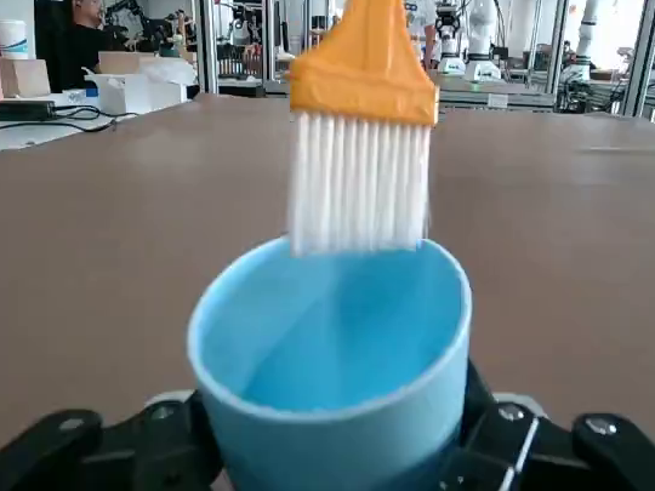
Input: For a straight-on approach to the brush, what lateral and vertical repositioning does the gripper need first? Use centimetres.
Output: right by 0.6 / up by 8.2
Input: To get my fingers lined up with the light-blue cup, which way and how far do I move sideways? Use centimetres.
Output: left by 0.8
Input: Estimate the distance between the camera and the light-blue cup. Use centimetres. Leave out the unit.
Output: 15.0
